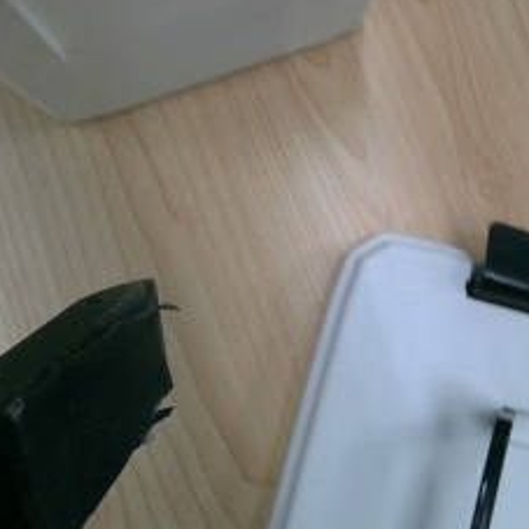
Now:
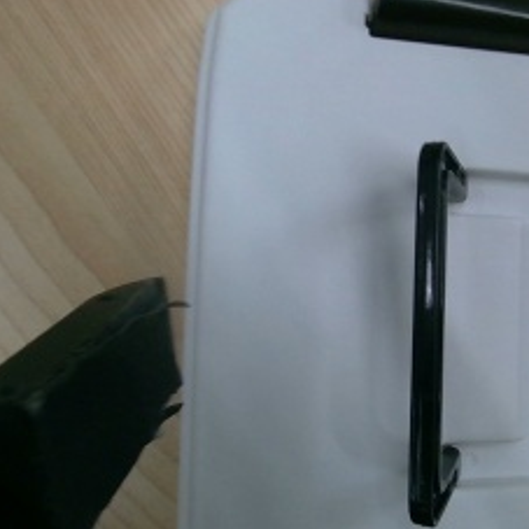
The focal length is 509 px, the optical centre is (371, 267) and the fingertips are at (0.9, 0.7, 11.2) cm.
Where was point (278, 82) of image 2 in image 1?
[393, 323]
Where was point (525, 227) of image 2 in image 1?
out of view
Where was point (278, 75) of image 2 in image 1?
[394, 317]
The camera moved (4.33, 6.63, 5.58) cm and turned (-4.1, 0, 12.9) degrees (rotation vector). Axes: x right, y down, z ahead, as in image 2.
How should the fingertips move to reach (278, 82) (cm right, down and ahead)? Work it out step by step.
Same point in image 1: (393, 323)
Lens distortion: small
Corrected for the turn = (393, 323) rotated by (4.1, 0, -12.9) degrees = (401, 280)
Parallax in y = 280 − 82 = 198 px
Pixels from centre = 280 − 267 = 13 px
Depth = (focal length × move down − pixels from centre × move ahead) ÷ parallax = (509 × 6.63 − 13 × 5.58) ÷ 198 = (3374.67 − 72.54) ÷ 198 = 3302.13 ÷ 198 = 16.7 cm
Right of the camera = (x − centre x) × depth ÷ focal length = (278 − 371) × 16.7 ÷ 509 = -3.1 cm
Down from the camera = (y − centre y) × depth ÷ focal length = (82 − 267) × 16.7 ÷ 509 = -6.1 cm
Offset = (right, down, depth) − fingertips = (-3.1, -6.1, 16.7) − (0.9, 0.7, 11.2) = (-4.0, -6.8, 5.5) cm
Is that point where the fingertips would close? no
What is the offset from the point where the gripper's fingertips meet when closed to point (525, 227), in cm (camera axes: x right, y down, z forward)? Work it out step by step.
Same point in image 1: out of view, so can't triangulate
Depth by eye ≈ 18.5 cm
Right of the camera = (x − centre x) × depth ÷ focal length = (525 − 371) × 18.5 ÷ 509 = 5.6 cm
Down from the camera = (y − centre y) × depth ÷ focal length = (227 − 267) × 18.5 ÷ 509 = -1.5 cm
Offset = (right, down, depth) − fingertips = (5.6, -1.5, 18.5) − (0.9, 0.7, 11.2) = (4.7, -2.2, 7.3) cm
Is that point where the fingertips would close? no
